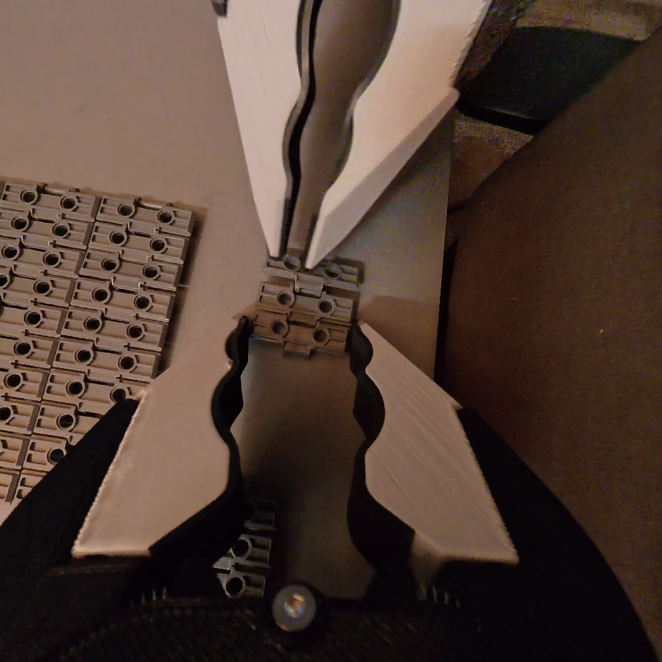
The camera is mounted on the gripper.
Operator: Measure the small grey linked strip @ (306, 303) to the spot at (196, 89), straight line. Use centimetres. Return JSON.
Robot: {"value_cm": 11.4}
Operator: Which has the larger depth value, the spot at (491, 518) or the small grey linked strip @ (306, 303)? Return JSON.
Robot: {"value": "small grey linked strip @ (306, 303)"}
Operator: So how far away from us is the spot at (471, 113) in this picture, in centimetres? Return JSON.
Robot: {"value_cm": 32.2}
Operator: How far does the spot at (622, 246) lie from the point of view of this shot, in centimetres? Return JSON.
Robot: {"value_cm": 14.2}
